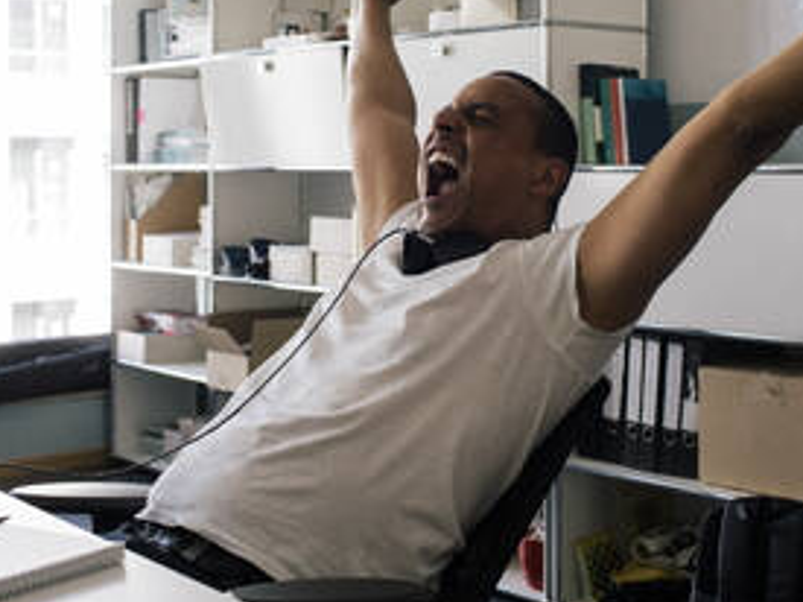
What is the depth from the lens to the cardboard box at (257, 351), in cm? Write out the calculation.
Edge pixels: (207, 320), (304, 320)
Physical size across the view ~ 29.4 cm
Size in pixels = 304 - 207 = 97 px
Focal length ~ 1310 px
Depth = focal length * physical size / size in pixels = 1310 * 29.4 / 97 = 397.1 cm
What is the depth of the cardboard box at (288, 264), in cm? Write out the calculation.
Edge pixels: (268, 264), (313, 264)
Physical size across the view ~ 13.6 cm
Size in pixels = 313 - 268 = 45 px
Depth = focal length * physical size / size in pixels = 1310 * 13.6 / 45 = 395.9 cm
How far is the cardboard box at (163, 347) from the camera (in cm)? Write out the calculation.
Edge pixels: (114, 345), (203, 354)
Physical size across the view ~ 30.8 cm
Size in pixels = sqrt((203 - 114)**2 + (354 - 345)**2) = 89 px
Depth = focal length * physical size / size in pixels = 1310 * 30.8 / 89 = 453.3 cm
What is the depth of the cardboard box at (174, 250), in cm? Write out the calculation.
Edge pixels: (141, 250), (197, 250)
Physical size across the view ~ 19.1 cm
Size in pixels = 197 - 141 = 56 px
Depth = focal length * physical size / size in pixels = 1310 * 19.1 / 56 = 446.8 cm
